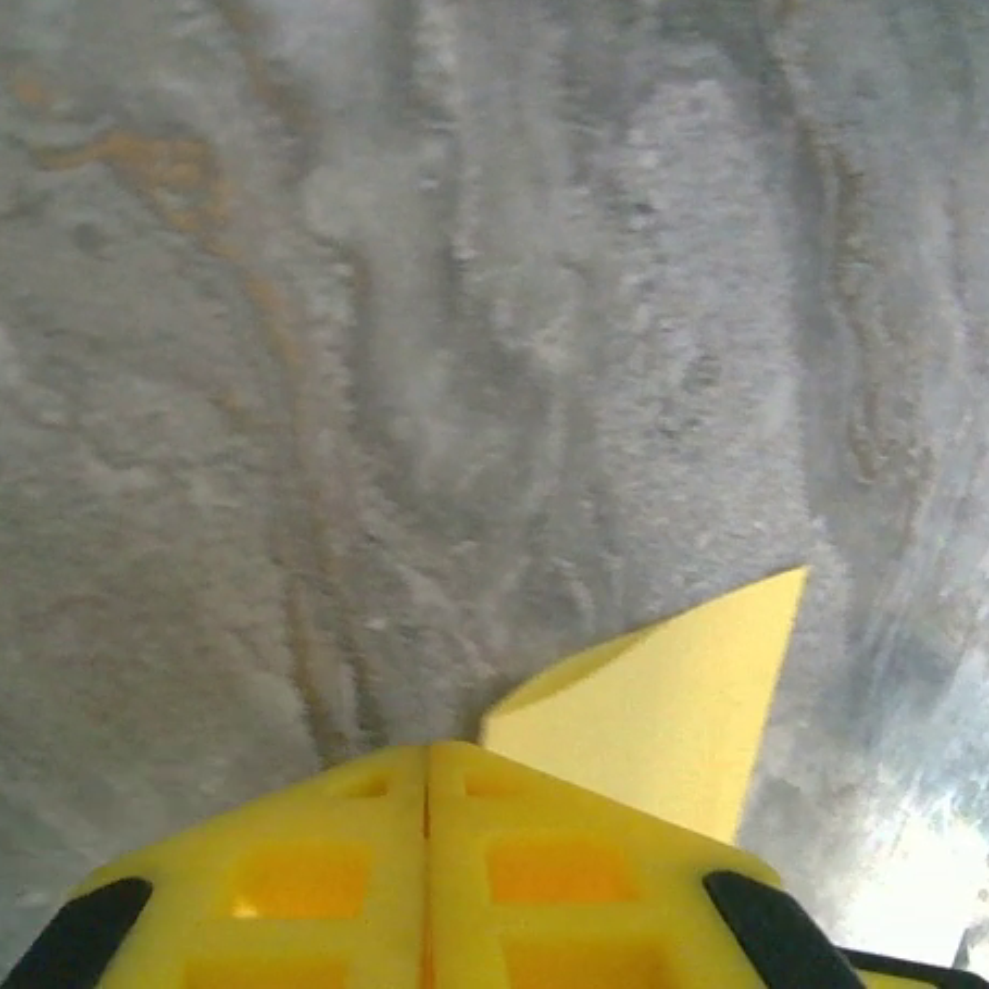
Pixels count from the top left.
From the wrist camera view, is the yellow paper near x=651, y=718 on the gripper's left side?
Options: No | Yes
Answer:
No
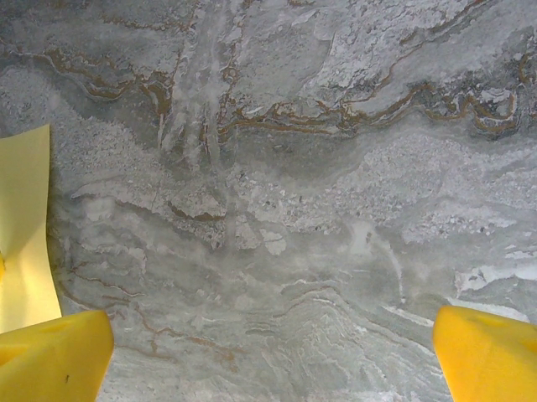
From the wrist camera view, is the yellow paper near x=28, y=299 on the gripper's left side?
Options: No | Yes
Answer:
Yes
